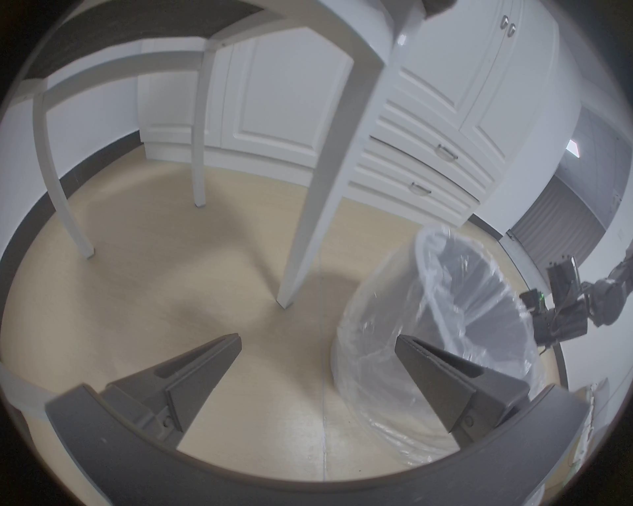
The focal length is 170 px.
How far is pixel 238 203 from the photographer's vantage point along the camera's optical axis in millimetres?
474

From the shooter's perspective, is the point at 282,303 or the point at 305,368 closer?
the point at 305,368

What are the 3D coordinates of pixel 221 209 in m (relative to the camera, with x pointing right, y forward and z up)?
(-0.269, 0.438, 0.127)

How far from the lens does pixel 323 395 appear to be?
22.9 centimetres

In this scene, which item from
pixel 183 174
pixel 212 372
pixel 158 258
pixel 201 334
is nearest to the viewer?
pixel 212 372

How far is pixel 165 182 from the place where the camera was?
44.0 centimetres

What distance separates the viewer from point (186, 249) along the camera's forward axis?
32.4cm

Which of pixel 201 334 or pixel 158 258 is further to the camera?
pixel 158 258

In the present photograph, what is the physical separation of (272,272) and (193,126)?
0.370 metres

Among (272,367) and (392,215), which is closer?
(272,367)

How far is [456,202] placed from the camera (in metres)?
0.654

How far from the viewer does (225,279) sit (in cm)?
31.2

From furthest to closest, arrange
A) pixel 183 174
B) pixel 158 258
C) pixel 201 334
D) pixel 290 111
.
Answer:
pixel 183 174, pixel 290 111, pixel 158 258, pixel 201 334

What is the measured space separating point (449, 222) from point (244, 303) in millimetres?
990

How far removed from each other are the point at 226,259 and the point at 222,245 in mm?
43

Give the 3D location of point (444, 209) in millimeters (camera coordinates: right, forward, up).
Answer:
(626, 692, 215)

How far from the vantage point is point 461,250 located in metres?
0.181

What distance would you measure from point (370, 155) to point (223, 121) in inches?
20.67

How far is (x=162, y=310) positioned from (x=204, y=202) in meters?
0.313

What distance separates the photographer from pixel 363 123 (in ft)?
0.330

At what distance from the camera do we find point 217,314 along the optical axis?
265 millimetres

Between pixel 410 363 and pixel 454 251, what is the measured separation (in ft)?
0.586

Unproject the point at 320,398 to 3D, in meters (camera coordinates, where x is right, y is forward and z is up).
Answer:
(0.007, 0.224, -0.234)
